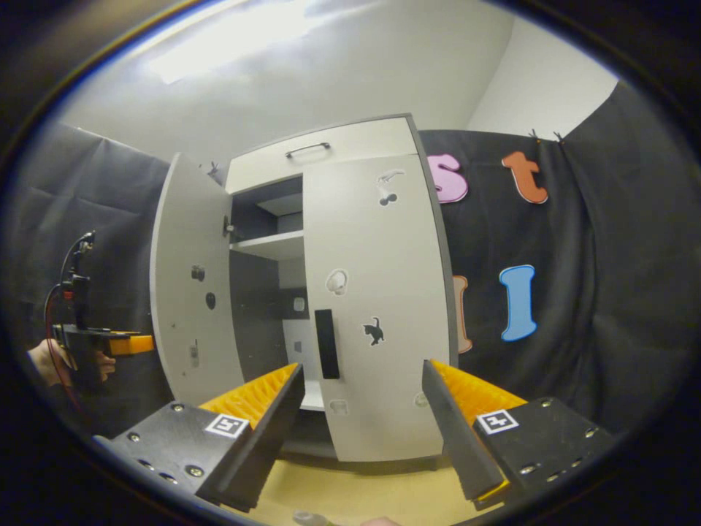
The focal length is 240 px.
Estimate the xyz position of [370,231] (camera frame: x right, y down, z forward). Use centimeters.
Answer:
(3.9, -6.9, 45.0)

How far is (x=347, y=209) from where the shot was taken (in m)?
0.468

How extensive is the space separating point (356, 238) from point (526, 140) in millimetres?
1056

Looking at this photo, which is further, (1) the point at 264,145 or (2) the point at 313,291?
(1) the point at 264,145

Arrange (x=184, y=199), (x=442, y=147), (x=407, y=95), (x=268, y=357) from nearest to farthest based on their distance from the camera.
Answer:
(x=184, y=199)
(x=268, y=357)
(x=442, y=147)
(x=407, y=95)

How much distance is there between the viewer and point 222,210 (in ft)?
1.633

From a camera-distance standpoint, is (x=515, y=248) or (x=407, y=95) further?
(x=407, y=95)

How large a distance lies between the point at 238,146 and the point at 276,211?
1466mm

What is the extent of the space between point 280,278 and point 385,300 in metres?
0.479

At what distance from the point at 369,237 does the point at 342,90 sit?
77.58 inches

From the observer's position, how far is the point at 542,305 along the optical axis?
66.3cm

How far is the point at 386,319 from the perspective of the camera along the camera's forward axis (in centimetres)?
41.9

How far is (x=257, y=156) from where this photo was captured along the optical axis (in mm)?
553

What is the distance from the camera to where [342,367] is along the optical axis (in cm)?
42.1

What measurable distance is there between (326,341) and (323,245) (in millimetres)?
213

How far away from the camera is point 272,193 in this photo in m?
0.607

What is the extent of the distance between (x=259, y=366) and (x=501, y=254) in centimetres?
90.6

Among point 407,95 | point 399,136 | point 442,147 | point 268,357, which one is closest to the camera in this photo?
point 399,136

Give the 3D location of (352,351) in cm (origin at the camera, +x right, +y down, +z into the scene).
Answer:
(0.2, 19.4, 42.2)

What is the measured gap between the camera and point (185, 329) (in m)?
0.344

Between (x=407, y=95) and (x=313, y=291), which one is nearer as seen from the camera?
(x=313, y=291)

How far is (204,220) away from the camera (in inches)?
17.10

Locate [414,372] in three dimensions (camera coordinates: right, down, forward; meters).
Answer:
(0.120, 0.236, 0.390)
